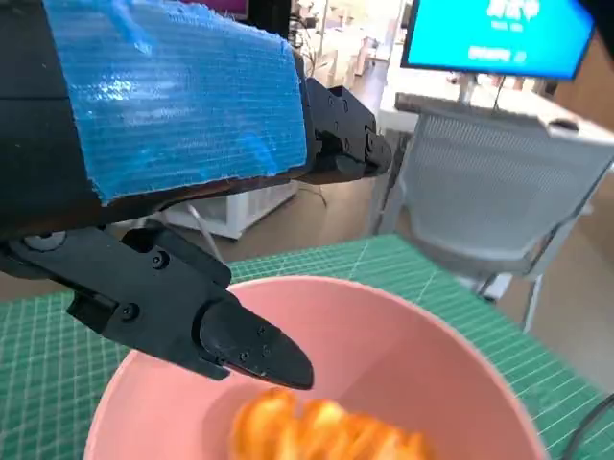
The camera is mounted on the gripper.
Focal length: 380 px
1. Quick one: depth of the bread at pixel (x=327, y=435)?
Roughly 195 mm.
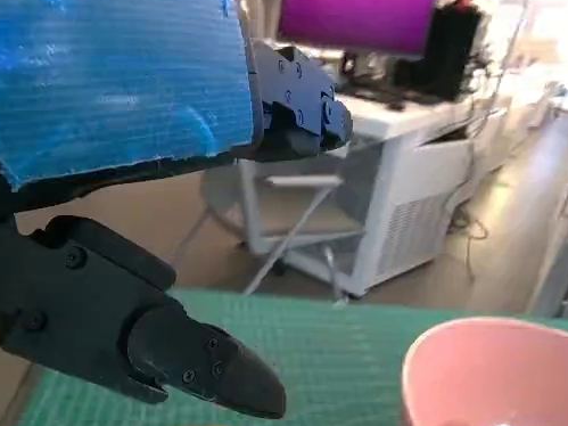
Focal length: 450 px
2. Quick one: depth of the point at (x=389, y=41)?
Roughly 1323 mm.
